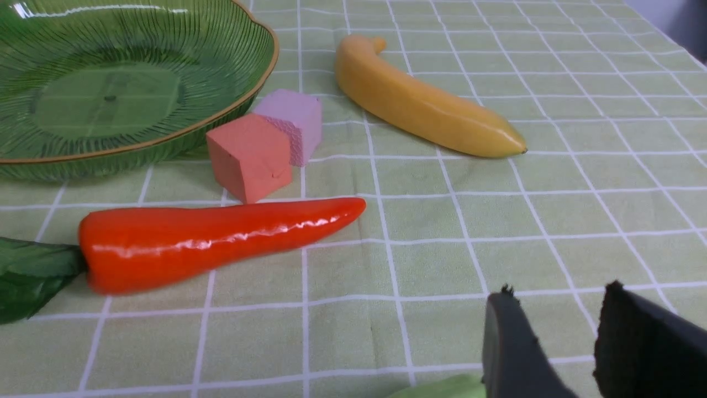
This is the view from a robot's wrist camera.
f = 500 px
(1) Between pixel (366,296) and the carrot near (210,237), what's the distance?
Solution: 8 cm
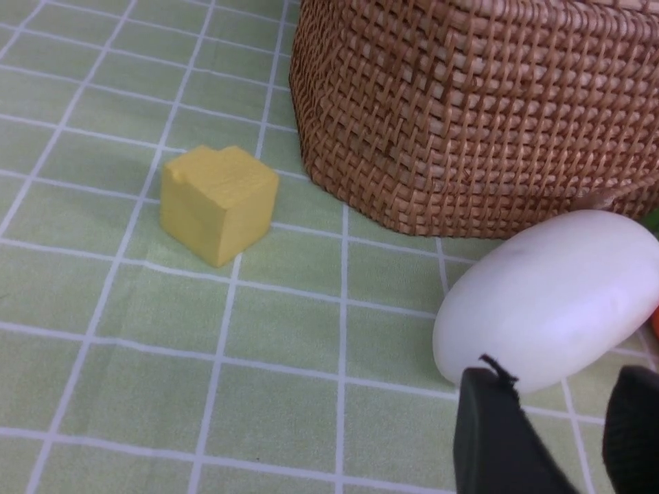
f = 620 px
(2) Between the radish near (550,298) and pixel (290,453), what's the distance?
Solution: 11 cm
